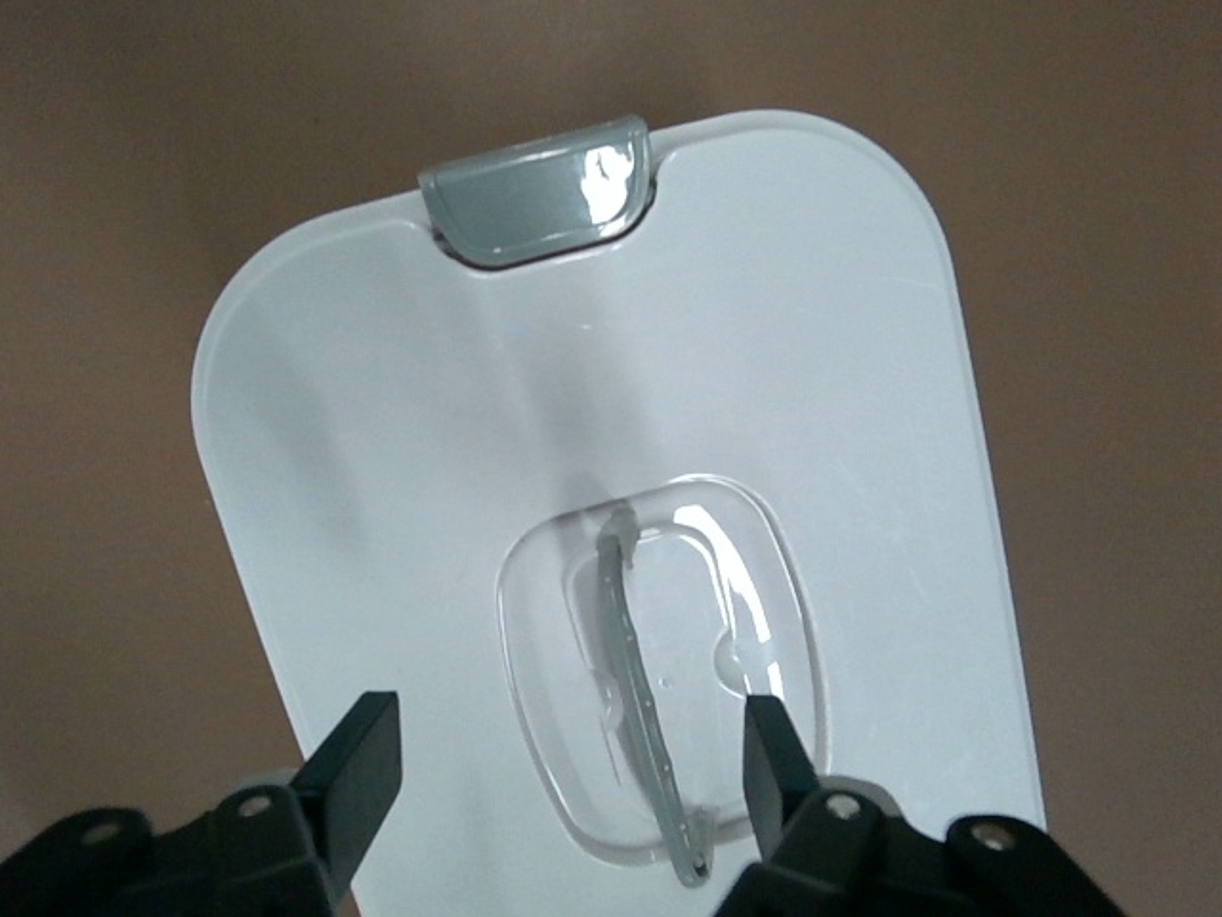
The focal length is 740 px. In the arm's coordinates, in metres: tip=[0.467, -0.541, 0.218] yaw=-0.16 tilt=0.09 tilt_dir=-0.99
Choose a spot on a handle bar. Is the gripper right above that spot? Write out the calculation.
Handle bar: at (638, 709)
Where the gripper would land: (570, 633)
Gap right in the image ≈ 0.020 m
Gap up in the image ≈ -0.023 m
Image right, in the arm's axes = (cos(yaw), sin(yaw)) = (cos(-0.16), sin(-0.16)) = (0.987, -0.159)
Image up, in the arm's axes = (-sin(yaw), cos(yaw)) = (0.159, 0.987)
Move = gap right × image right + gap up × image up = 0.020 × (0.987, -0.159) + (-0.023) × (0.159, 0.987) = (0.016, -0.026) m
Goal = tip + move = (0.467, -0.541) + (0.016, -0.026) = (0.483, -0.567) m
Length of the move = √(0.016² + (-0.026)²) = 0.031 m
Lined up (within 0.02 m)? 0.031 ≥ 0.02, so no
